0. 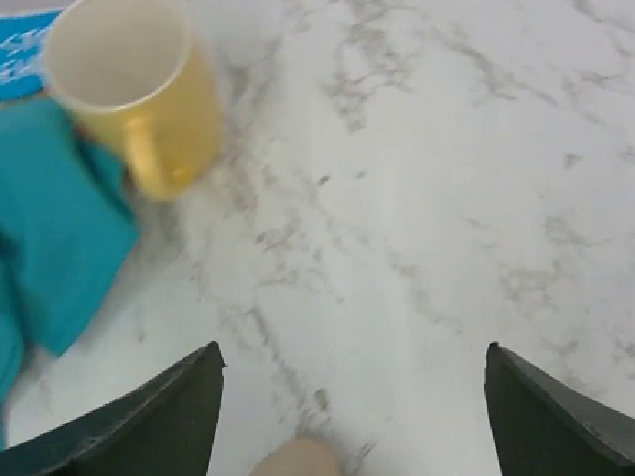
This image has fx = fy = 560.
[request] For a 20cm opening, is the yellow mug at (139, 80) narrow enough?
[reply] Yes.
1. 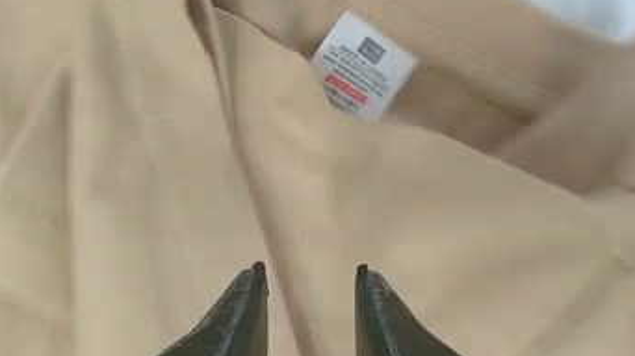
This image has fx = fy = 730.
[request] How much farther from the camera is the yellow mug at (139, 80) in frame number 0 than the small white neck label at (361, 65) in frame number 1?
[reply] 13.0cm.
